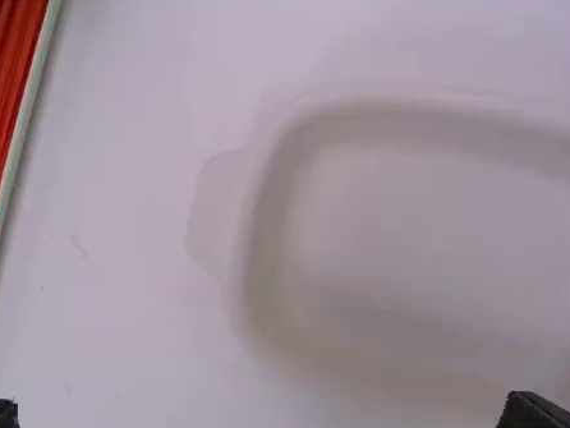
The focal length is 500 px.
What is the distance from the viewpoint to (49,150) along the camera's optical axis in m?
0.298

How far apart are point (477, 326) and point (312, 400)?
0.092 meters

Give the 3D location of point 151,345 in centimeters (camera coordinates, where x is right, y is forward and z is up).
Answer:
(-7.5, 27.5, -7.4)

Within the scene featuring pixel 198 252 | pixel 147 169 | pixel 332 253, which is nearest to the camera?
pixel 198 252

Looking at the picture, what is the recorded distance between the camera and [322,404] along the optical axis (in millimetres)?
259

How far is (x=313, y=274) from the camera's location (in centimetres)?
26.8

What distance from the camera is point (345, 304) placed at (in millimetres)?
264

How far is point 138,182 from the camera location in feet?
0.948

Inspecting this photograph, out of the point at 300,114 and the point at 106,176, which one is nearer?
the point at 300,114

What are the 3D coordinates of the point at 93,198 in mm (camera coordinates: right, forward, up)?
(-113, 291, 9)

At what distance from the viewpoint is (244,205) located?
23.8 centimetres

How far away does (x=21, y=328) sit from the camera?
0.940 feet

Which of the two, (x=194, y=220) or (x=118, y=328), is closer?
(x=194, y=220)

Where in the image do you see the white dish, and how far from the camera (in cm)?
[450,249], 26.1 cm

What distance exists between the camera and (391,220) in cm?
26.7

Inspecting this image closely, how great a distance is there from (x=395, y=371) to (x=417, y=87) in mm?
151

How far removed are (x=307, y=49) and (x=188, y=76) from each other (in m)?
0.070

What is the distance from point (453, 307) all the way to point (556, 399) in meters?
0.062
